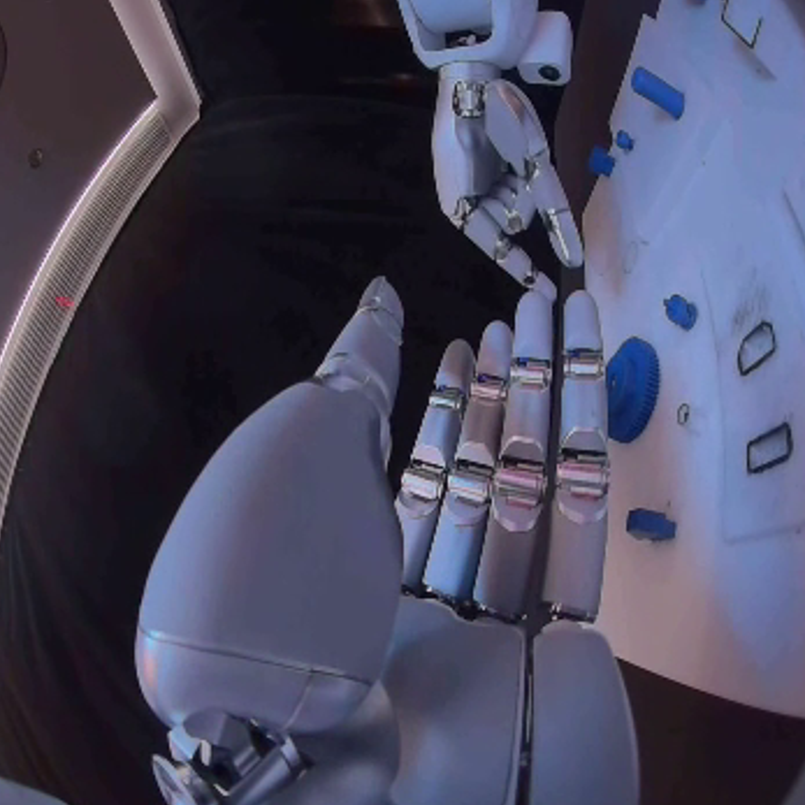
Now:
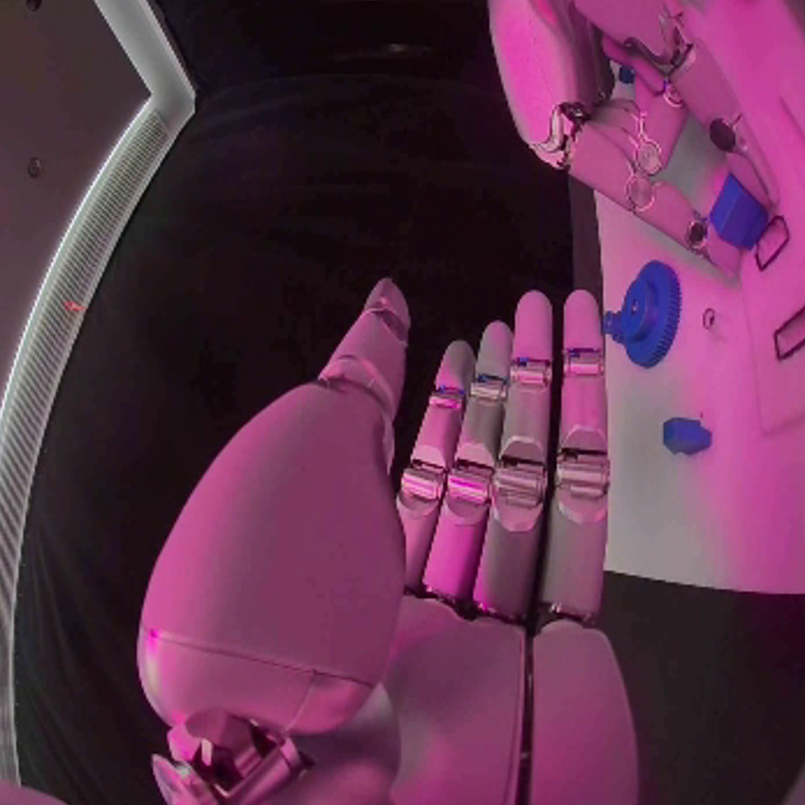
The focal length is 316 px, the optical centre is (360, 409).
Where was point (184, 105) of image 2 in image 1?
[188, 111]
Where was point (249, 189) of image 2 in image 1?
[246, 204]
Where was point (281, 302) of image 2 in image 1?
[271, 322]
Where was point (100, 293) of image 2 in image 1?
[93, 291]
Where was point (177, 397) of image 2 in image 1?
[163, 407]
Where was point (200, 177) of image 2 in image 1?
[199, 186]
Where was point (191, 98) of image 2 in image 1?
[196, 105]
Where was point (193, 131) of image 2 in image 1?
[196, 138]
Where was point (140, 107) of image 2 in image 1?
[145, 109]
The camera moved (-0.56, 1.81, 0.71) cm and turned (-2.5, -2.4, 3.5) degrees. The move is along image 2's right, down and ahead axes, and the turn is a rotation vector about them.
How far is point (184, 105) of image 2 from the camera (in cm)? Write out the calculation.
Same point in image 1: (188, 111)
Lens distortion: too large to triangulate
Estimated depth ≈ 107.6 cm
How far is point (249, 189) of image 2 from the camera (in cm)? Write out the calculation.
Same point in image 1: (246, 204)
Lens distortion: too large to triangulate
Estimated depth ≈ 87.2 cm
